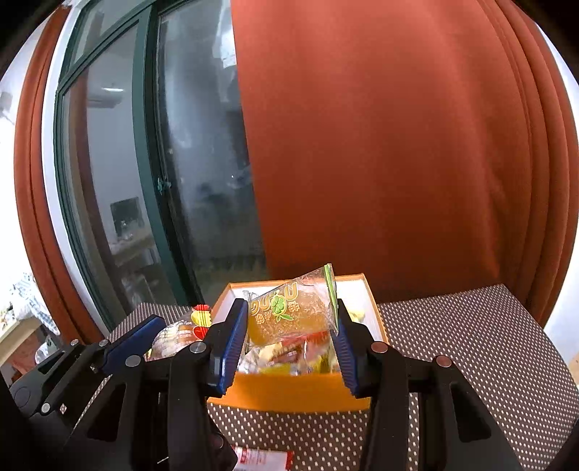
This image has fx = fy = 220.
Question: Which would the camera see as farther away: the spot at pixel (278, 73) or the spot at pixel (246, 158)? Reply in plain English.
Answer: It would be the spot at pixel (246, 158).

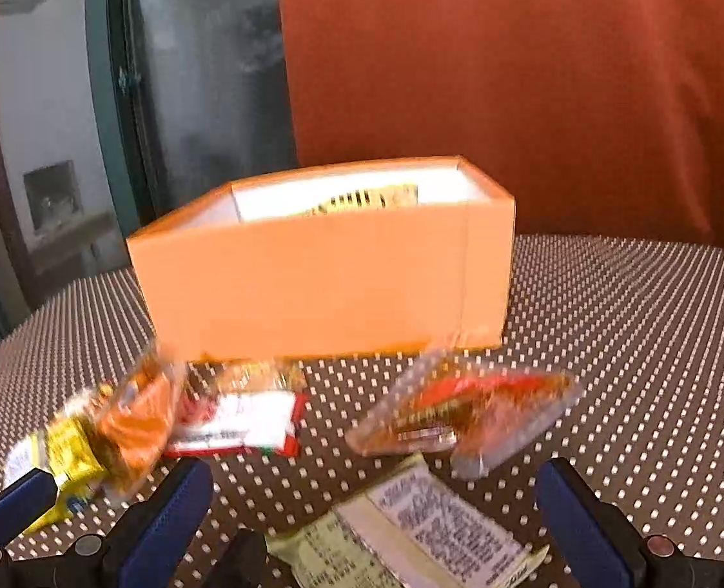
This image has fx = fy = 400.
Question: Which would the camera see as farther away: the spot at pixel (44, 455) or the spot at pixel (666, 100)? Reply in plain English.
Answer: It would be the spot at pixel (666, 100).

